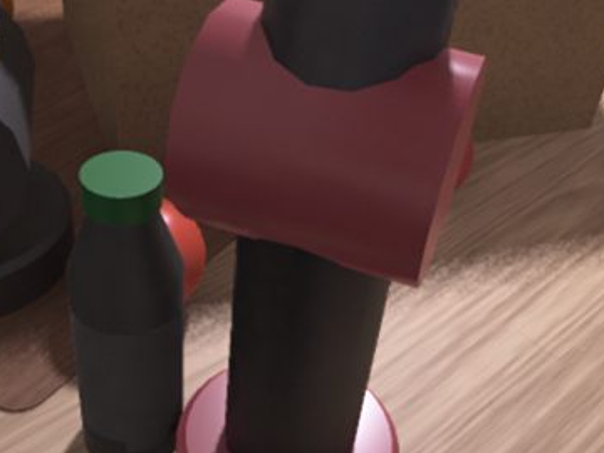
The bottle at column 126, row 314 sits 31.8 cm from the camera.
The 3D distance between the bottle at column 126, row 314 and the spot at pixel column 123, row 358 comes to 2.4 cm.
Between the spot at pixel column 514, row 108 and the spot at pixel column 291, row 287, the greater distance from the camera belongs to the spot at pixel column 514, row 108.
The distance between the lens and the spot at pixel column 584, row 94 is 64.8 cm.
